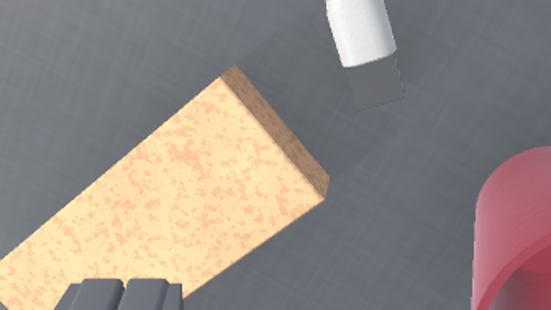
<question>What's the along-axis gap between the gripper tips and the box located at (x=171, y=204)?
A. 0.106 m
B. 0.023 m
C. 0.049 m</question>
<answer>A</answer>
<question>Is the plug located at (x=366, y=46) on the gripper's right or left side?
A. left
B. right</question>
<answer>B</answer>
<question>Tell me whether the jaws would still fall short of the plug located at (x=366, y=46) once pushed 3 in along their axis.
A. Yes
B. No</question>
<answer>A</answer>
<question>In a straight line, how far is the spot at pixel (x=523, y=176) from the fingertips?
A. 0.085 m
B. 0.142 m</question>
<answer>B</answer>
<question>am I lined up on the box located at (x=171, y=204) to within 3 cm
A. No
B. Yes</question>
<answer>A</answer>
